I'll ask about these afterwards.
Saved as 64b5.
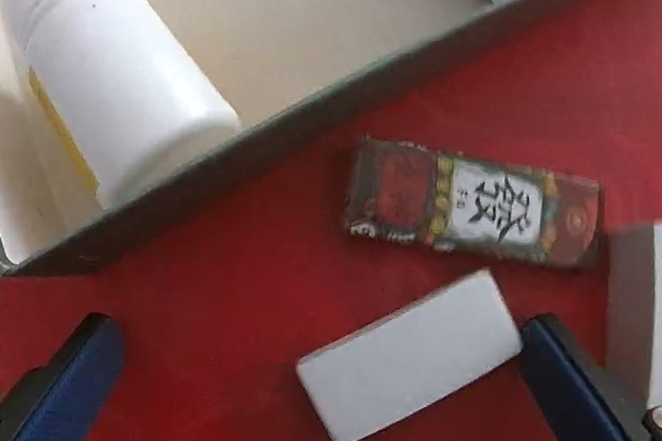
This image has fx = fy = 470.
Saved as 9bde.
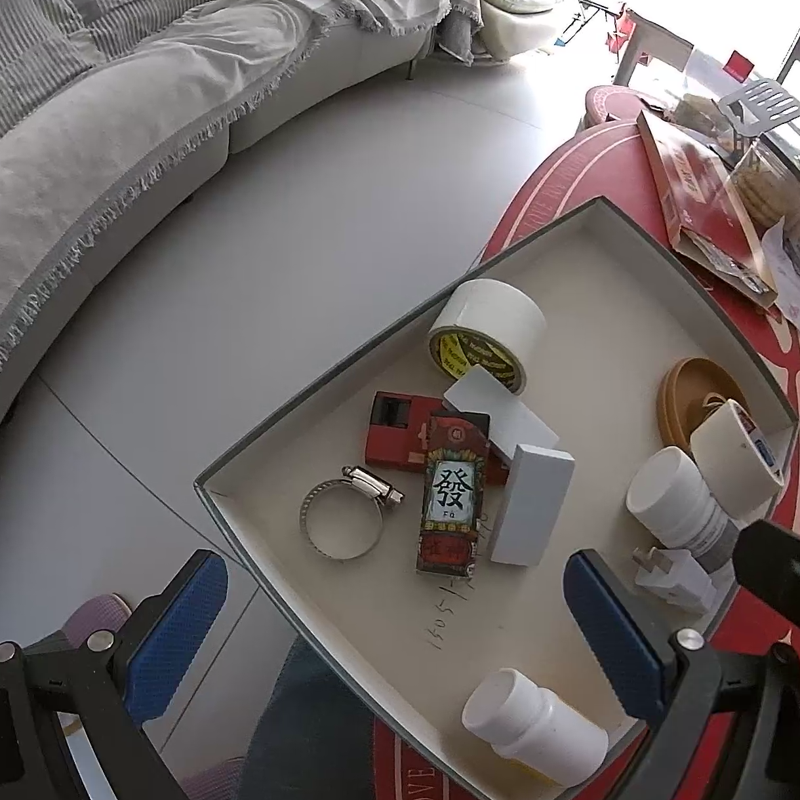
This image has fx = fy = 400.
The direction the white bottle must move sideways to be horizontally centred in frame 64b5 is right.
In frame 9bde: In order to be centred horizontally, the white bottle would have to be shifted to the left.
